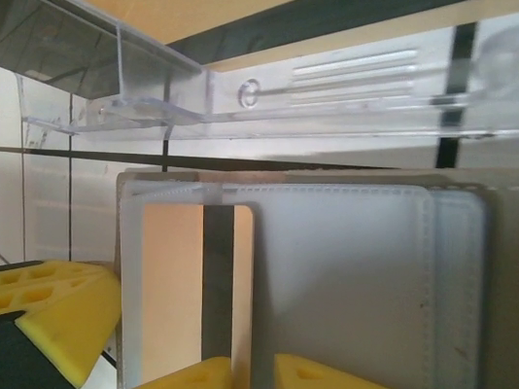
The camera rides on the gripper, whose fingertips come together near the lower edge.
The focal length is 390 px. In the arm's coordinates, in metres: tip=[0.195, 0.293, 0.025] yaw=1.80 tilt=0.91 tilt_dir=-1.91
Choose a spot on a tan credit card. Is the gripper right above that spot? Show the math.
Tan credit card: pixel (177, 287)
Spot straight below the gripper: (254, 375)
Error right in the picture ~ -0.030 m
Error up in the picture ~ 0.018 m
Picture right, in the arm's axes = (cos(yaw), sin(yaw)) = (cos(1.80), sin(1.80)) = (-0.227, 0.974)
Picture up, in the arm's axes = (-sin(yaw), cos(yaw)) = (-0.974, -0.227)
Move = error right * picture right + error up * picture up = -0.030 * (-0.227, 0.974) + 0.018 * (-0.974, -0.227) = (-0.011, -0.033) m
Target = tip + move = (0.195, 0.293) + (-0.011, -0.033) = (0.184, 0.260) m
Distance to move = sqrt((-0.011)**2 + (-0.033)**2) = 0.035 m
Lined up (within 0.02 m)? 0.035 >= 0.02, so no
